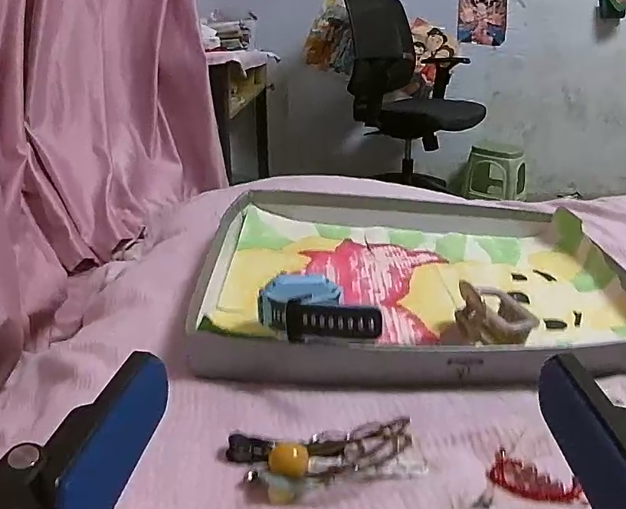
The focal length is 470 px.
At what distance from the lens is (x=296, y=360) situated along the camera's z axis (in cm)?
26.4

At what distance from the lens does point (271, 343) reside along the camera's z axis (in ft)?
0.852

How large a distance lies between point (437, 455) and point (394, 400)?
0.051 m

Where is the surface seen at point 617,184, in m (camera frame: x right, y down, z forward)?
(1.744, -0.385, 2.282)

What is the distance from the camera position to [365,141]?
2220mm

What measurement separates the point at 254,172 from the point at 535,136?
1.448 metres

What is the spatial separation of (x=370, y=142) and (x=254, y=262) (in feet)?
6.320

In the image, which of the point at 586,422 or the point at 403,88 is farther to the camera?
the point at 403,88

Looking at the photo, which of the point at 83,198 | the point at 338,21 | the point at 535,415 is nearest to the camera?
the point at 535,415

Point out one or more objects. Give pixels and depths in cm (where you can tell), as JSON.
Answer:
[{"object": "blue watch", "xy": [308, 302], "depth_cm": 24.6}, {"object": "beige hair clip", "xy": [492, 315], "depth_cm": 28.6}, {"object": "red bead bracelet", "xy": [530, 482]}, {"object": "office chair", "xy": [400, 76]}, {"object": "green stool", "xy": [496, 172], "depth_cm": 203.2}, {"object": "yellow bead", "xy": [288, 460], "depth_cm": 19.2}]

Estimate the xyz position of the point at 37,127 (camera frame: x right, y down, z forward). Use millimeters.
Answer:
(-501, -217, 725)

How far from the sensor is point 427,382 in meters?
0.270

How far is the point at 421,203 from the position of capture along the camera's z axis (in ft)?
1.611

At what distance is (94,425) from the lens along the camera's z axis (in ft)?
0.264

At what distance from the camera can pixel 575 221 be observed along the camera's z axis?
1.451 feet

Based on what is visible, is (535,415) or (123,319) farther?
(123,319)

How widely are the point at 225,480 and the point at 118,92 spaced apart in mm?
909

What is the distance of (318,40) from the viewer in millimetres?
2027
